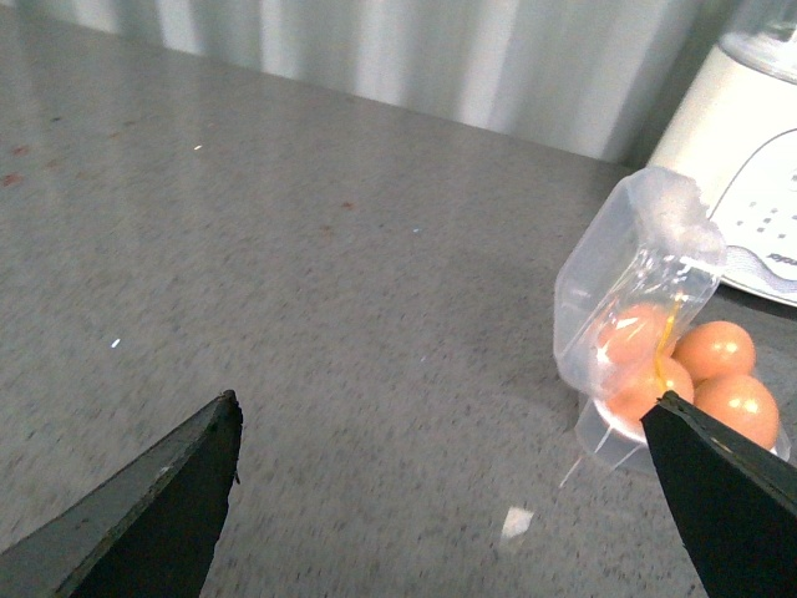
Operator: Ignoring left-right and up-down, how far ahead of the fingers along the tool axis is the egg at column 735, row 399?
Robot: 4.5 in
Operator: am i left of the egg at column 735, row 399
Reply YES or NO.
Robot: YES
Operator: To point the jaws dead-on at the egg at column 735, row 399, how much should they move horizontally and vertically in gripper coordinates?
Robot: right: 6.3 in; down: 3.7 in
